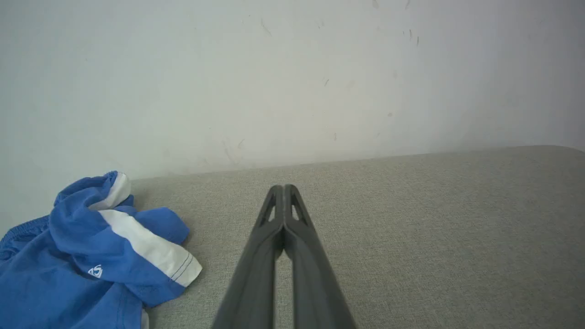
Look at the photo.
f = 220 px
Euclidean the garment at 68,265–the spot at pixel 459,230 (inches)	16.6
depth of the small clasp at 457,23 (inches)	Small clasp not visible
